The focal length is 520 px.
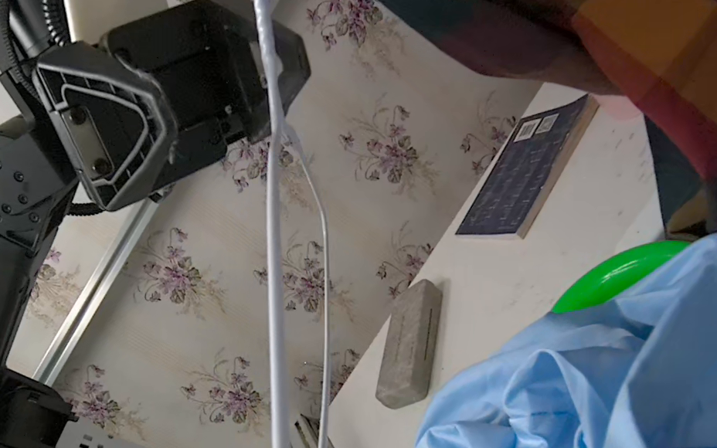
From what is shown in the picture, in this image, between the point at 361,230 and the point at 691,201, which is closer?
the point at 691,201

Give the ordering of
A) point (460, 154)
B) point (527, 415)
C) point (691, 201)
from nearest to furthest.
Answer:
point (527, 415), point (691, 201), point (460, 154)

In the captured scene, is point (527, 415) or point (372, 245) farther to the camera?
point (372, 245)

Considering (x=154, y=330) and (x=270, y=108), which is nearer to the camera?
(x=270, y=108)

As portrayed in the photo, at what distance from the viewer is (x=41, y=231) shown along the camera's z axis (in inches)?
13.05

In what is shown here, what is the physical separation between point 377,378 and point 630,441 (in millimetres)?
548

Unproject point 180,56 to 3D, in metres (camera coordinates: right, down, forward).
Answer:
(-0.089, -0.075, 0.259)

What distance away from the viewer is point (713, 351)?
22.5 centimetres

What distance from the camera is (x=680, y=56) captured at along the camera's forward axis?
0.284 meters

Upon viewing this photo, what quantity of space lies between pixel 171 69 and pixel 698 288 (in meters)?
0.243

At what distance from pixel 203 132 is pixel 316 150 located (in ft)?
1.807

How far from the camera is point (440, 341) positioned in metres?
0.661

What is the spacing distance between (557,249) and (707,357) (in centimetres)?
38.4

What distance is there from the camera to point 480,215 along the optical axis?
2.442ft

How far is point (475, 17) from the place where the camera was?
11.61 inches

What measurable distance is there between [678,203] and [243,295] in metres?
0.574

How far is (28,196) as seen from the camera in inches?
12.43

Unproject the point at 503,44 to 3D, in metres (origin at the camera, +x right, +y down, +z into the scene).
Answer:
(0.070, -0.082, 0.299)

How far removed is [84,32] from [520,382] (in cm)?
28.1

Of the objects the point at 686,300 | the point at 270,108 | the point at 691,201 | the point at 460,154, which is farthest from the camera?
the point at 460,154

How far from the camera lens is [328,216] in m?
0.828

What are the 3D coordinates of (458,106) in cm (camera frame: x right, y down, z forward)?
(14.5, -16.1, 87.9)

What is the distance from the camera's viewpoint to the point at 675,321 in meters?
0.216
